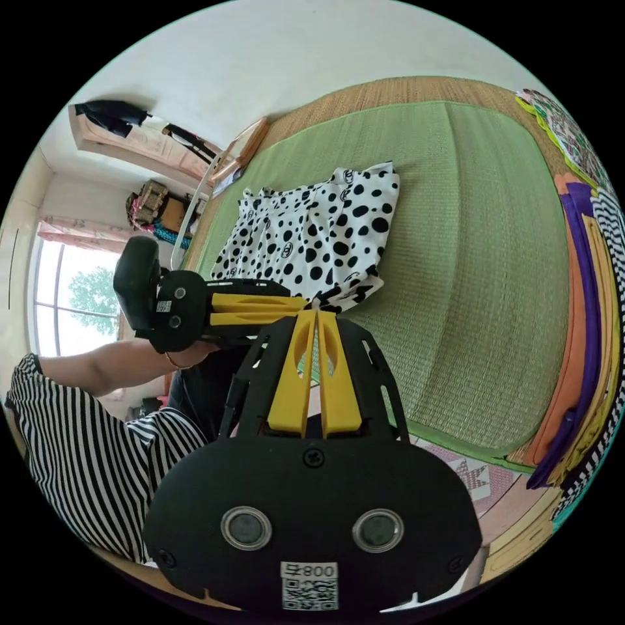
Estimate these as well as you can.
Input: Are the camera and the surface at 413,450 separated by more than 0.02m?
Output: Yes.
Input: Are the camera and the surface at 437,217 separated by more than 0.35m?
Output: No.
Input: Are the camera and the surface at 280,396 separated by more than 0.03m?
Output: Yes.
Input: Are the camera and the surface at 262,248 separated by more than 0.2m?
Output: Yes.
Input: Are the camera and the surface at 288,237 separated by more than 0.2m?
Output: Yes.
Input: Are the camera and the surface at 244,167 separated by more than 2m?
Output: No.
